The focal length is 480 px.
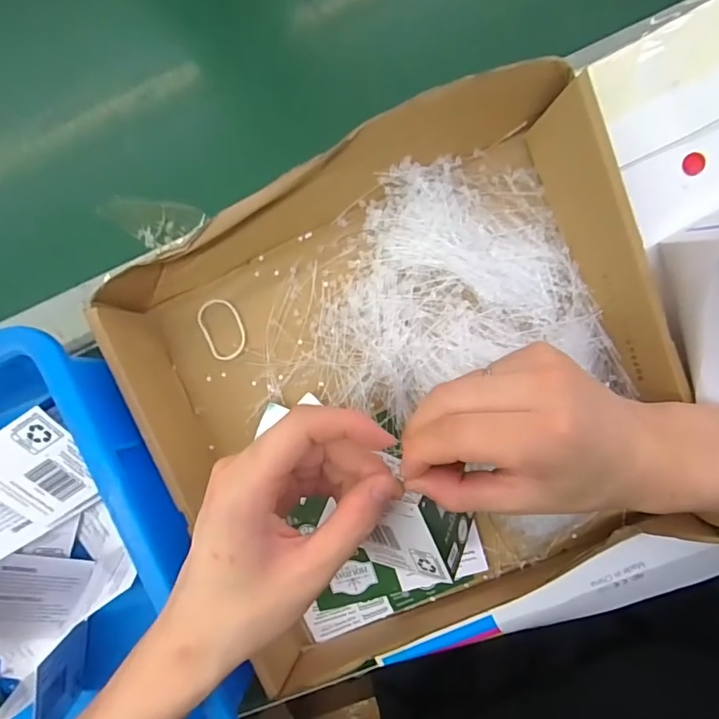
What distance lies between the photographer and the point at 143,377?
1.049 ft

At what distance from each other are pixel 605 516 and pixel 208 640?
0.850 ft

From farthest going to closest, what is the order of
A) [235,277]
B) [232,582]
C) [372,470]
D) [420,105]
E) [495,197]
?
1. [235,277]
2. [495,197]
3. [420,105]
4. [372,470]
5. [232,582]

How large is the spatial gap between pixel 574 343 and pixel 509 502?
0.13 meters

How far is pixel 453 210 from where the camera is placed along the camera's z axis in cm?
30.4

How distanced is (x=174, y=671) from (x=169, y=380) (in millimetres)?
190

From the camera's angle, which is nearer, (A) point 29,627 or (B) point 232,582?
(B) point 232,582

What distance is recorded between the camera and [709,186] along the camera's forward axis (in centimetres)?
29.8

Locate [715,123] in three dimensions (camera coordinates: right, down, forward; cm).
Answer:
(22.3, -14.5, 29.7)

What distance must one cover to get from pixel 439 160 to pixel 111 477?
265 mm

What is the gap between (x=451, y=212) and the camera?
0.30 metres

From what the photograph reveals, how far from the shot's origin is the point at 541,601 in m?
0.32

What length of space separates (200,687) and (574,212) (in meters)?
0.32

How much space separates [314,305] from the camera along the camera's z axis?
13.02 inches

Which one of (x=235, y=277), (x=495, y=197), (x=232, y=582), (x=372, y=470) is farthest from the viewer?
(x=235, y=277)

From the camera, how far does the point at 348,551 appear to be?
215 millimetres

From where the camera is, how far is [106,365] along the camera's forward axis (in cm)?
30.6

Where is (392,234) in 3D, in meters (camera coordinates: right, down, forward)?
(0.023, -0.077, 0.315)

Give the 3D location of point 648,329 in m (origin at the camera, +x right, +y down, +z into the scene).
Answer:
(0.163, -0.016, 0.256)

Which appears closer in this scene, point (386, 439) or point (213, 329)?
point (386, 439)

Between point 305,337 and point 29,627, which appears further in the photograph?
point 29,627

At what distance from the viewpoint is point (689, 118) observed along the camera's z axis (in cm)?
30.0

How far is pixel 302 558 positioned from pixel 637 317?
22.2 cm
